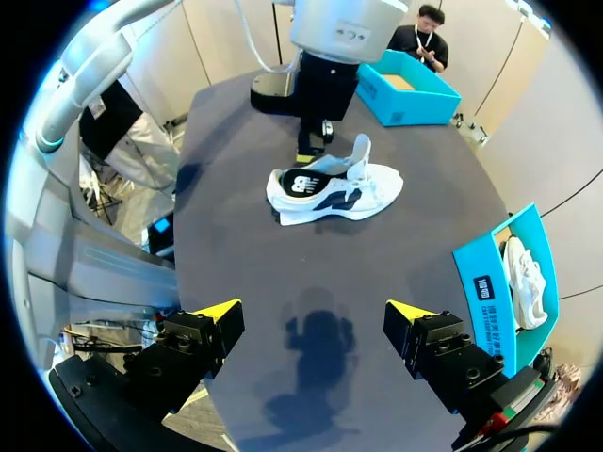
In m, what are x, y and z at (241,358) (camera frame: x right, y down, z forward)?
(-0.150, 0.262, 0.329)

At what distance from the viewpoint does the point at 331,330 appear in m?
0.35

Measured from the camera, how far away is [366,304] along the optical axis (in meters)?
0.36

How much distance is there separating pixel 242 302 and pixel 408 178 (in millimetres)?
489

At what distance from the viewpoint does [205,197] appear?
1.479ft

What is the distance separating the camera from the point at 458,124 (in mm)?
1611

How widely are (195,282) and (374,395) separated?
464 millimetres

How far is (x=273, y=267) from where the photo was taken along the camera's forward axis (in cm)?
39.2

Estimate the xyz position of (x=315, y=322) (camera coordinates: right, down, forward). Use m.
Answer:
(0.001, 0.176, 0.356)

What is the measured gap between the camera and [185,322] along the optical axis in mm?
67

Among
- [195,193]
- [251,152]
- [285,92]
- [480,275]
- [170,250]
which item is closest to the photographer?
[285,92]

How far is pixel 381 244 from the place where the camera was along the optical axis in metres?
0.40

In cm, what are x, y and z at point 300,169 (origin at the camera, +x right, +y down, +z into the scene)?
(-2.7, -11.5, 35.7)

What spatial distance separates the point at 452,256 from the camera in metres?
0.39

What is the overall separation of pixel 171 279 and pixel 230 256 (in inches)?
21.22

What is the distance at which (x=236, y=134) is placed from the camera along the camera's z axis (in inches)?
20.58

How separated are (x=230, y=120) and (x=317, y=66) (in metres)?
0.54

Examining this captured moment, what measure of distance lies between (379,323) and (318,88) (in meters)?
0.40

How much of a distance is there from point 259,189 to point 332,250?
0.726 ft

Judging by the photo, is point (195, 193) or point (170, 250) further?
point (170, 250)

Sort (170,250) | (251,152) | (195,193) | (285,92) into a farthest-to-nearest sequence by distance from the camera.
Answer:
(170,250) → (251,152) → (195,193) → (285,92)

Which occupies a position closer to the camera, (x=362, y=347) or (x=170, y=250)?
(x=362, y=347)

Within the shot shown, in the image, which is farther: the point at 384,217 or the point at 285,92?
the point at 384,217
